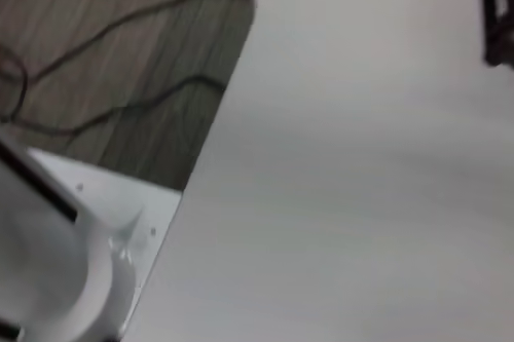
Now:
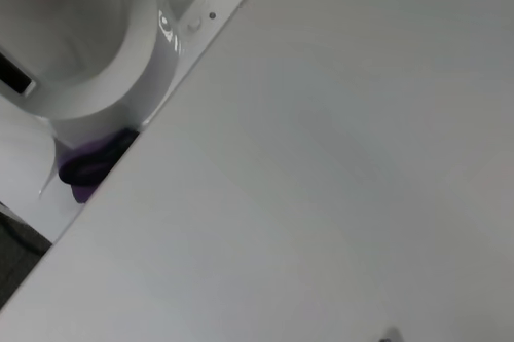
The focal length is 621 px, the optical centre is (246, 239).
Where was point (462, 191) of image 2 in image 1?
[311, 339]
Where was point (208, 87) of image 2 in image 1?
[143, 322]
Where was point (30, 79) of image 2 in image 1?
[18, 329]
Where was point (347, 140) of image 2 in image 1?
[236, 328]
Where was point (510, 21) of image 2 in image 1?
[307, 232]
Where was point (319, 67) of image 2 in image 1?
[207, 290]
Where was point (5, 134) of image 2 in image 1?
out of view
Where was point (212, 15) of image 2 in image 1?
[153, 231]
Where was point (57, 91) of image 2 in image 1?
[42, 329]
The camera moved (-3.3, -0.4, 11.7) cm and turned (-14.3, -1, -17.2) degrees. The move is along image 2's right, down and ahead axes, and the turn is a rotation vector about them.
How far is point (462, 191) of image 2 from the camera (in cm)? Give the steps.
In image 1: (311, 339)
Lens distortion: small
Without the rotation = (311, 339) rotated by (14.3, 1, 17.2) degrees = (312, 202)
Disparity in x = 312 − 462 = -150 px
Pixels from centre = 312 − 246 = 66 px
Depth = (focal length × move right − pixels from centre × move ahead) ÷ disparity = (621 × (-3.3) − 66 × 11.7) ÷ (-150) = (-2049.3 − 772.2) ÷ (-150) = -2821.5 ÷ (-150) = 18.8 cm
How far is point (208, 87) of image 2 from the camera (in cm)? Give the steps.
In image 1: (143, 322)
Lens distortion: small
Without the rotation = (143, 322) rotated by (14.3, 1, 17.2) degrees = (157, 136)
Disparity in x = 157 − 208 = -51 px
Pixels from centre = 157 − 246 = -89 px
Depth = (focal length × move right − pixels from centre × move ahead) ÷ disparity = (621 × (-3.3) − (-89) × 11.7) ÷ (-51) = (-2049.3 − (-1041.3)) ÷ (-51) = -1008 ÷ (-51) = 19.8 cm
